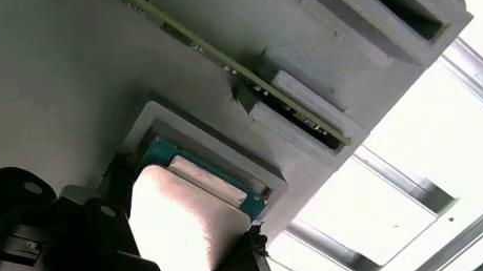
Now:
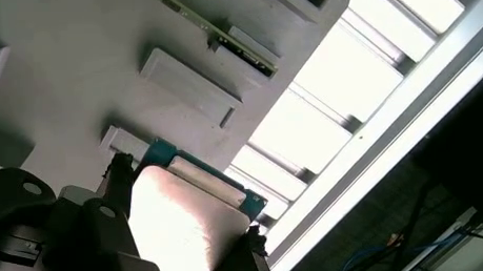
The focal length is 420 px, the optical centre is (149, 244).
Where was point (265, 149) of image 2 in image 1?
[310, 234]
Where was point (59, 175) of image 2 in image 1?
hidden
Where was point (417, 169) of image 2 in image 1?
hidden
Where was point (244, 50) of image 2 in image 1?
[296, 109]
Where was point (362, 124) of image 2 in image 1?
[453, 200]
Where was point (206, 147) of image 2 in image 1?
hidden
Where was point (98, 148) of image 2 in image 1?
hidden
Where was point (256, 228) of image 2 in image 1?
on the gripper
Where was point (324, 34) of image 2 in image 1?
[416, 76]
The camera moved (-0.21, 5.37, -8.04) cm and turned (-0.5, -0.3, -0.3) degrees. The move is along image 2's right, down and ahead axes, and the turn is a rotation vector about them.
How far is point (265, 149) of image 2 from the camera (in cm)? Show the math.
In image 1: (310, 234)
Lens distortion: small
Without the rotation = (310, 234) rotated by (0.5, 0.3, 0.3) degrees = (313, 231)
Parallax in y = 231 − 149 = 82 px
Pixels from centre = 231 − 244 = -13 px
Depth = (focal length × move down − pixels from centre × move ahead) / parallax = (420 × 5.37 − (-13) × (-8.04)) / 82 = (2255.4 − 104.52) / 82 = 2150.88 / 82 = 26.2 cm
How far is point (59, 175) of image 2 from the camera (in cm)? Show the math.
In image 1: hidden, so can't triangulate
Depth by eye ≈ 26.6 cm
